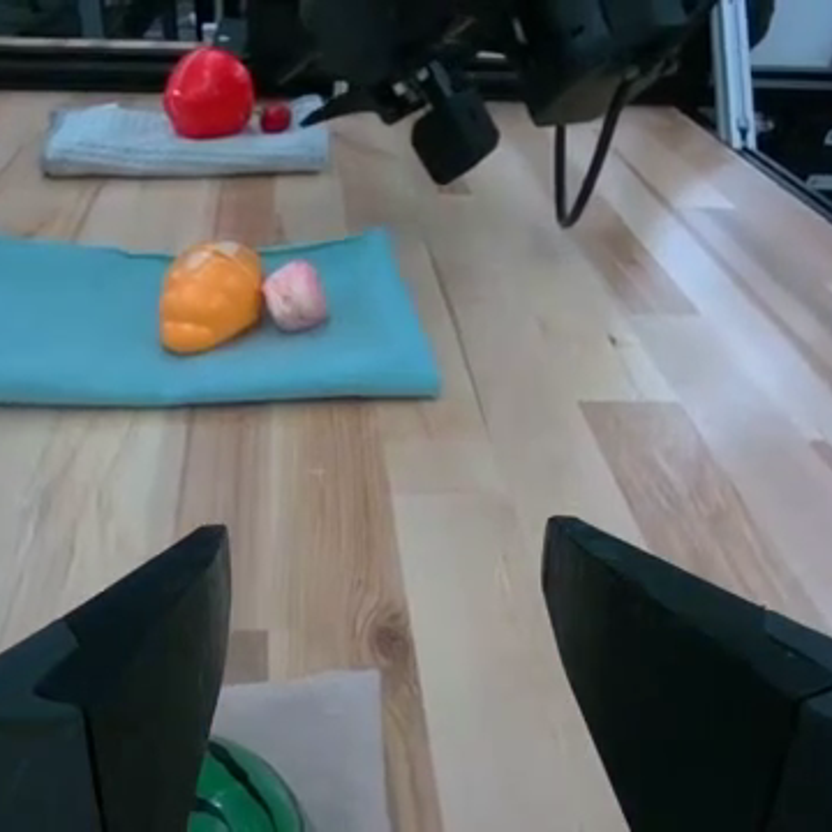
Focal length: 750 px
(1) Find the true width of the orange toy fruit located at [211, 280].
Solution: Probably around 4.3 centimetres.
